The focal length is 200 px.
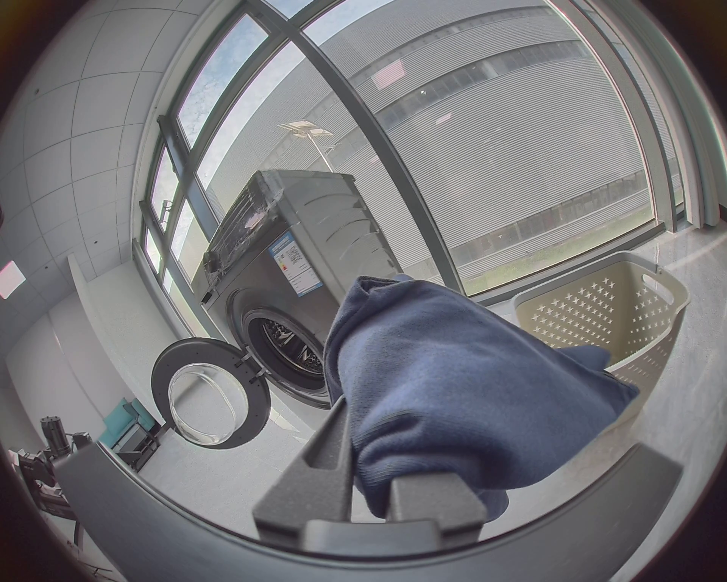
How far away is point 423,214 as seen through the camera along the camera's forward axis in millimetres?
804

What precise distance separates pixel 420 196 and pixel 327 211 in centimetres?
61.0

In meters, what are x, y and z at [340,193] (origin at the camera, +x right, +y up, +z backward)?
(-0.061, 0.259, -0.489)

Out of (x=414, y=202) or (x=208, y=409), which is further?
(x=414, y=202)

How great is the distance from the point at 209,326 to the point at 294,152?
8.404 feet

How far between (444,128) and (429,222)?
47.8 centimetres

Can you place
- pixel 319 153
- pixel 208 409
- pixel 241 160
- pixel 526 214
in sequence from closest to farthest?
1. pixel 208 409
2. pixel 526 214
3. pixel 319 153
4. pixel 241 160

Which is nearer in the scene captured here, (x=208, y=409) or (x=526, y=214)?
(x=208, y=409)

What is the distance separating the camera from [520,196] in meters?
0.735

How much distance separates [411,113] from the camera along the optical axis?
72.2 cm

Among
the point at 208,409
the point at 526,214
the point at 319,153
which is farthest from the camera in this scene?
the point at 319,153

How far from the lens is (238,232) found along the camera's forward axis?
0.343 m

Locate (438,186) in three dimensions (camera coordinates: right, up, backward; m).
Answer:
(0.363, 0.504, -0.852)

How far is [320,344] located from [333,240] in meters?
0.231

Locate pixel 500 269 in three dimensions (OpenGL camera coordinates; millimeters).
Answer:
(740, 114, -929)

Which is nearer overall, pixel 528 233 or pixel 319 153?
pixel 528 233

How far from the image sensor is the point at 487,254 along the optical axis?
920 millimetres

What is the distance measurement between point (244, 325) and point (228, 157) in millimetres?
1439

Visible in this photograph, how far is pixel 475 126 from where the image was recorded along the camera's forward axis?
2.169ft

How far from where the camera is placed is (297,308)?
1.294 ft

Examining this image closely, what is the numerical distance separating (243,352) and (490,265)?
3.951 feet

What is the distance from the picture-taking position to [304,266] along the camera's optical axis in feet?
1.088

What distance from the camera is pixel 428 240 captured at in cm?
84.6
